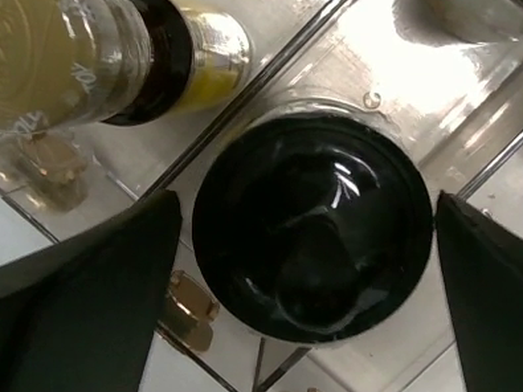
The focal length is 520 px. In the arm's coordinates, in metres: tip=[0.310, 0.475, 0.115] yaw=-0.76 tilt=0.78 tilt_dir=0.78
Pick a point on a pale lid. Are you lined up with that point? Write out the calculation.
Pale lid: at (12, 52)
Going straight down, the gripper lands at: (306, 204)
Gap right in the image ≈ -0.044 m
Gap up in the image ≈ 0.038 m
Image right, in the arm's axes = (cos(yaw), sin(yaw)) = (cos(-0.76), sin(-0.76)) = (0.725, -0.689)
Image up, in the arm's axes = (-sin(yaw), cos(yaw)) = (0.689, 0.725)
Move = gap right × image right + gap up × image up = -0.044 × (0.725, -0.689) + 0.038 × (0.689, 0.725) = (-0.006, 0.058) m
Goal = tip + move = (0.310, 0.475) + (-0.006, 0.058) = (0.304, 0.533) m
Distance to move = √((-0.006)² + 0.058²) = 0.058 m
Lined up (within 0.02 m)? 0.058 ≥ 0.02, so no
